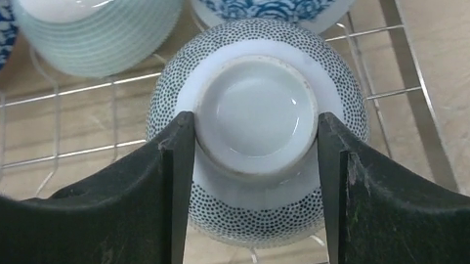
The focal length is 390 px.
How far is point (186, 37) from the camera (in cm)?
29.9
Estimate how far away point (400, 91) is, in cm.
26.2
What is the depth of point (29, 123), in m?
0.296
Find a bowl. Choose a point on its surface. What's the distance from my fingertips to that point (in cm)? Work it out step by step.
Where the fingertips would meet: pixel (258, 120), depth ≈ 15.0 cm
Bowl: pixel (256, 79), depth ≈ 14.5 cm
Forward = object depth − fingertip depth = 14.5 − 15.0 = -0.5 cm
Right of the fingertips ≈ -0.1 cm
Down from the fingertips ≈ -1.6 cm
Straight-line distance = √(forward² + right² + down²) = √((-0.5)² + (-0.1)² + (-1.6)²) = 1.7 cm
